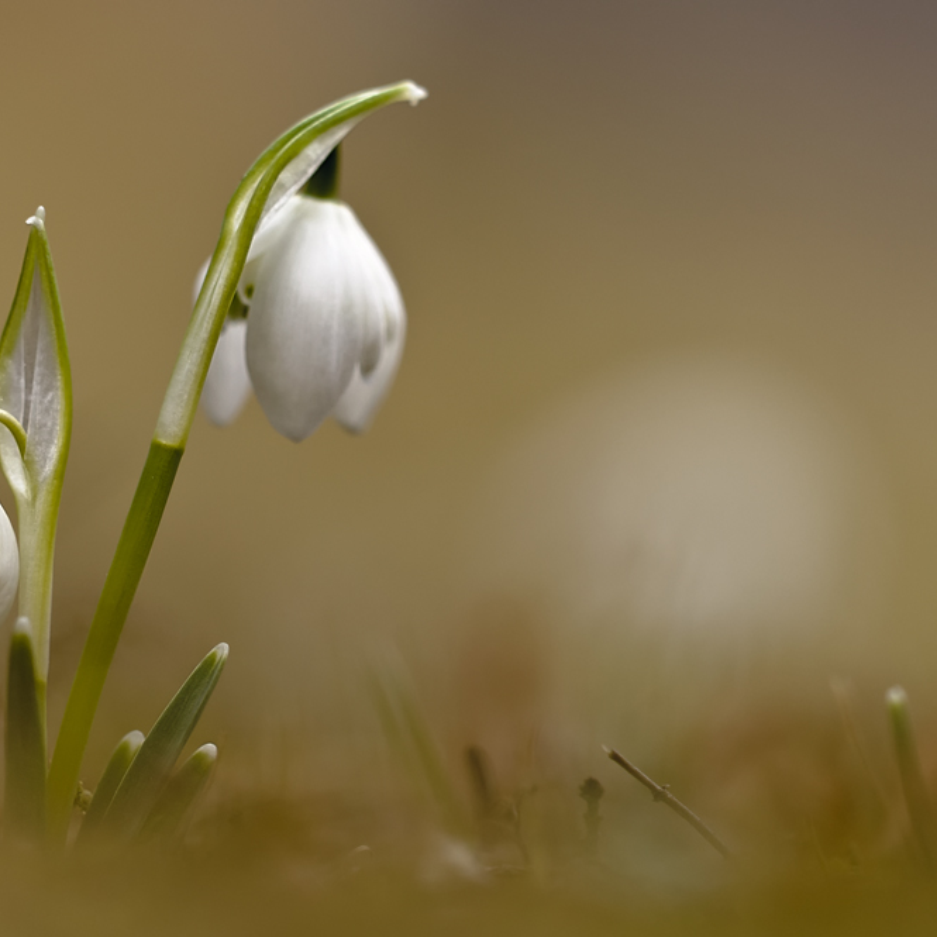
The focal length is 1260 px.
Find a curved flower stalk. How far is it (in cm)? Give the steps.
Location: (183, 403)
Edges: (48, 826), (330, 104)
Apparent size = √((330 − 48)² + (826 − 104)²) = 775 px
Real size ≈ 7.0 cm
Distance from the camera = focal length × real size / apparent size = 1260 × 7.0 / 775 = 11.4 cm
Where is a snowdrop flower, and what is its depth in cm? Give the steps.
Location: (310, 319)
Edges: (288, 437), (336, 150)
Apparent size = √((336 − 288)² + (437 − 150)²) = 291 px
Real size ≈ 2.8 cm
Distance from the camera = focal length × real size / apparent size = 1260 × 2.8 / 291 = 12.1 cm
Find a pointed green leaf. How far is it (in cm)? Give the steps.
Location: (33, 376)
Edges: (33, 498), (41, 207)
Apparent size = √((41 − 33)² + (498 − 207)²) = 291 px
Real size ≈ 2.7 cm
Distance from the camera = focal length × real size / apparent size = 1260 × 2.7 / 291 = 11.7 cm
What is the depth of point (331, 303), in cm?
11.7
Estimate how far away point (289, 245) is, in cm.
11.9
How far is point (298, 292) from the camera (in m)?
0.12
